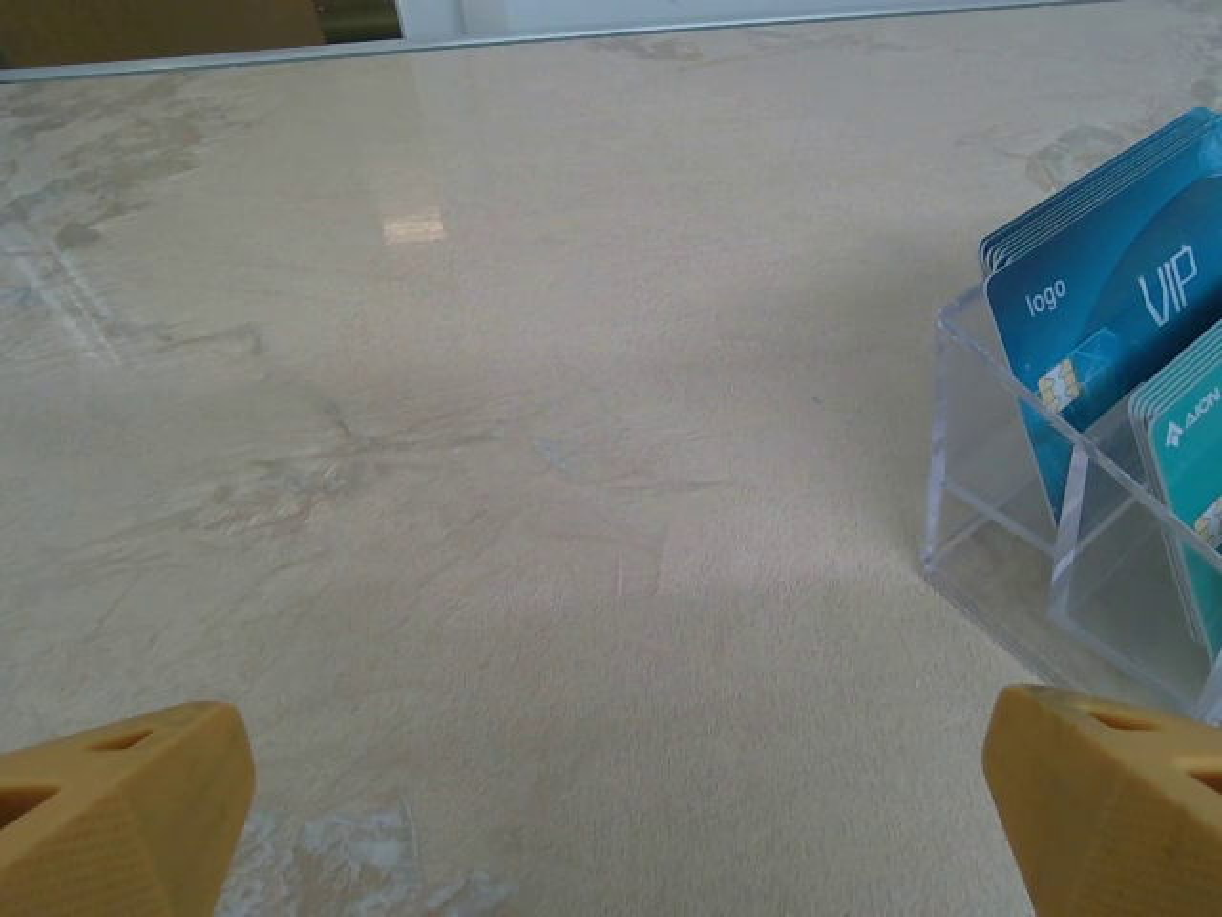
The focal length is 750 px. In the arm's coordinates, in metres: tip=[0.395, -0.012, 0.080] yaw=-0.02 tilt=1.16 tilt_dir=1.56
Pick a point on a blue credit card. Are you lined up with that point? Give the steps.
Blue credit card: at (1117, 291)
Where the gripper would land if it went straight down: (616, 847)
Gap right in the picture ≈ 0.103 m
Gap up in the picture ≈ 0.088 m
Picture right, in the arm's axes = (cos(yaw), sin(yaw)) = (cos(-0.02), sin(-0.02)) = (1.000, -0.020)
Picture up, in the arm's axes = (-sin(yaw), cos(yaw)) = (0.020, 1.000)
Move = gap right × picture right + gap up × picture up = 0.103 × (1.000, -0.020) + 0.088 × (0.020, 1.000) = (0.105, 0.086) m
New position = tip + move = (0.395, -0.012) + (0.105, 0.086) = (0.500, 0.074) m
Distance to move = √(0.105² + 0.086²) = 0.136 m
Lined up (within 0.02 m)? 0.136 ≥ 0.02, so no
